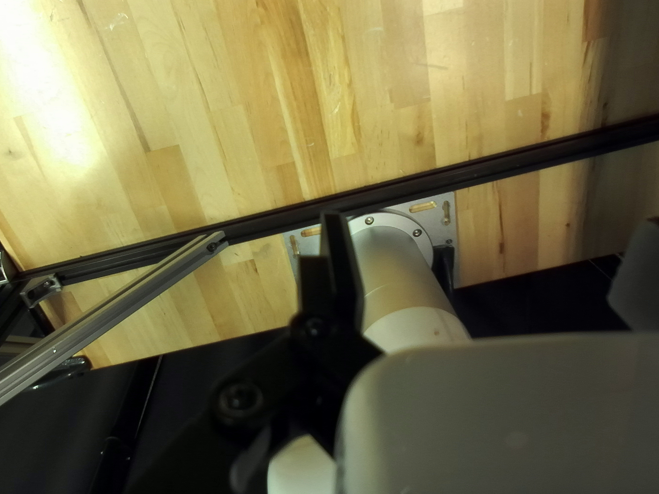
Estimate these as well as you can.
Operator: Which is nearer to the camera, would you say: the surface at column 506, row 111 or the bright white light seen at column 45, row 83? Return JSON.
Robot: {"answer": "bright white light seen at column 45, row 83"}
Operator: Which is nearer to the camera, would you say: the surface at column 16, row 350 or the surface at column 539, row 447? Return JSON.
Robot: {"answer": "surface at column 539, row 447"}
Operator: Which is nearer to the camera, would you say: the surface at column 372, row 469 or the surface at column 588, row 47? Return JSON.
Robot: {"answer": "surface at column 372, row 469"}
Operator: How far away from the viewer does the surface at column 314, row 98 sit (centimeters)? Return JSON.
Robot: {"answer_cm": 46}
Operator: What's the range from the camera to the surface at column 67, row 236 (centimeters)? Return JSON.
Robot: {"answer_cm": 49}
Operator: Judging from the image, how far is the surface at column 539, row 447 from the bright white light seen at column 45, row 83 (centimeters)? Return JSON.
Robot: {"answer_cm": 48}
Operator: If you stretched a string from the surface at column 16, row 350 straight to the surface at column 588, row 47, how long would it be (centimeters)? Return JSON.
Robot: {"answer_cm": 61}
